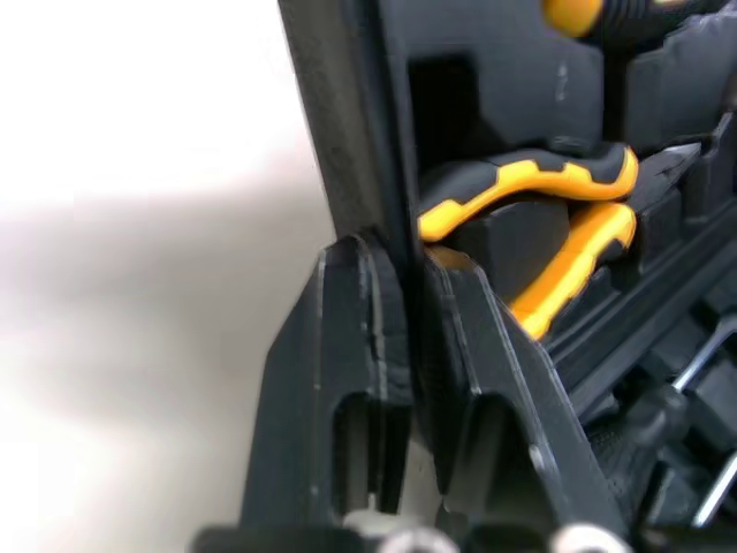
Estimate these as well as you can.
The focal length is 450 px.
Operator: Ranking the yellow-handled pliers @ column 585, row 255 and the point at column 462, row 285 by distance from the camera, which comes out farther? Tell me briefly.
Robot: The yellow-handled pliers @ column 585, row 255 is farther.
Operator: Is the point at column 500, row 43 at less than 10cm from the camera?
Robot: Yep.
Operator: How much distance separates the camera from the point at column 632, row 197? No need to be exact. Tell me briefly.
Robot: 12cm, roughly.
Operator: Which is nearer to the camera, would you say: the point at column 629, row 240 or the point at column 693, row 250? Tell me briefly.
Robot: Looks like the point at column 629, row 240.
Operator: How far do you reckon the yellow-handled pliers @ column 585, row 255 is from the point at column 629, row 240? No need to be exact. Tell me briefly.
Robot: I'd say 2cm.
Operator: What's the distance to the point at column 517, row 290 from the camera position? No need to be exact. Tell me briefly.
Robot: It's 10cm away.
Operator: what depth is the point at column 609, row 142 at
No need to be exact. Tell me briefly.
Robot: Depth: 11cm.
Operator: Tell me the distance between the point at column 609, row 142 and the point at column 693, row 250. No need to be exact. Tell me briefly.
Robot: Estimated: 7cm.
